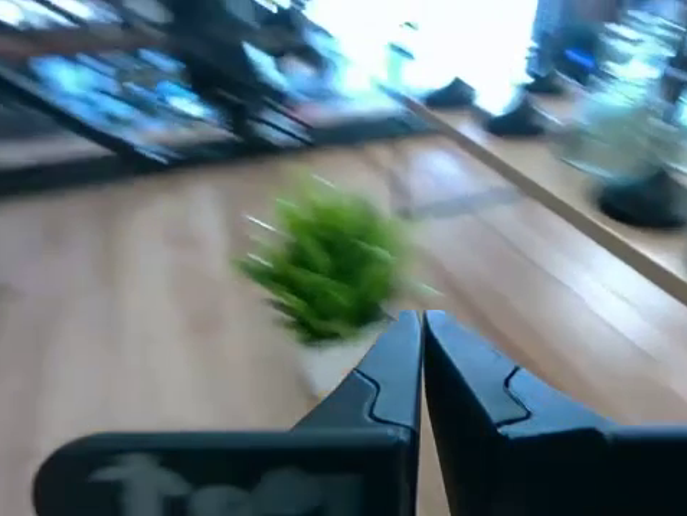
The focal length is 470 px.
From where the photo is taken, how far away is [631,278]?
451mm

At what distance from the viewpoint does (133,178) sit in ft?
2.145

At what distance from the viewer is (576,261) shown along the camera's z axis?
1.566ft

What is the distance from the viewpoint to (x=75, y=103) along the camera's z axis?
0.622 m

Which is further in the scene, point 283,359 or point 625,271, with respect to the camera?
point 625,271

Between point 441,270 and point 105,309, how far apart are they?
12.50 inches

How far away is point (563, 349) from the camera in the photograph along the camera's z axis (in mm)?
380

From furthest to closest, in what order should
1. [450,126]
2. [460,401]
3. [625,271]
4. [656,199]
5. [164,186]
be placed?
[164,186], [625,271], [450,126], [656,199], [460,401]

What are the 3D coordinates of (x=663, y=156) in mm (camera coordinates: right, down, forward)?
(245, -78, 336)

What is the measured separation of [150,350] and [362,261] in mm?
218

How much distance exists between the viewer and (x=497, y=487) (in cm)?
6.0

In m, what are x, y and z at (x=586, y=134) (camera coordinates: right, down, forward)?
(0.180, -0.091, 0.330)

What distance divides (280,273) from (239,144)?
458 mm

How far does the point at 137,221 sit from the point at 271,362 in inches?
11.24

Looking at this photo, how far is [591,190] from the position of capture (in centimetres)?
30.2

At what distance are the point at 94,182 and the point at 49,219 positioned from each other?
94mm

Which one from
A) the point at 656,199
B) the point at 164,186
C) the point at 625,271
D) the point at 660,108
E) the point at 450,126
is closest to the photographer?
the point at 656,199

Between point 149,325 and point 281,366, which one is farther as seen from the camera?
point 149,325

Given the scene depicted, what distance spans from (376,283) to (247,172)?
0.423m

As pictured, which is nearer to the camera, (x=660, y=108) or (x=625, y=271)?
(x=660, y=108)

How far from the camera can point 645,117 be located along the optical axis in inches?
12.95

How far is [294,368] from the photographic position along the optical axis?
0.377 meters

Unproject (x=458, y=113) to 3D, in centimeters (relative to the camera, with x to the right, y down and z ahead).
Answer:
(10.9, -13.6, 43.1)
